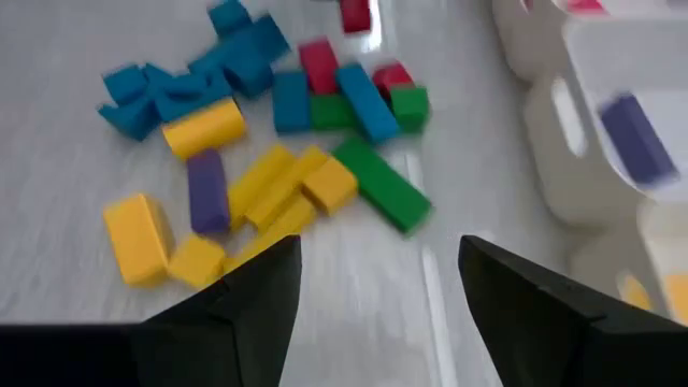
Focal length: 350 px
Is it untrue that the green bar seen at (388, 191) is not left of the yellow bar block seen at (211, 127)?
no
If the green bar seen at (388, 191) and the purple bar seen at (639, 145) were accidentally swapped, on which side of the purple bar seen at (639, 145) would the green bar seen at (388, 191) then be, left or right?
right
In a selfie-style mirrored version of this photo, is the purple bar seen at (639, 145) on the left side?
yes
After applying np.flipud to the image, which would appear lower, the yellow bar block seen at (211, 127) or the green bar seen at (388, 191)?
the yellow bar block
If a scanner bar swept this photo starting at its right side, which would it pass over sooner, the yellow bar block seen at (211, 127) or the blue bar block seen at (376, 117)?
the blue bar block
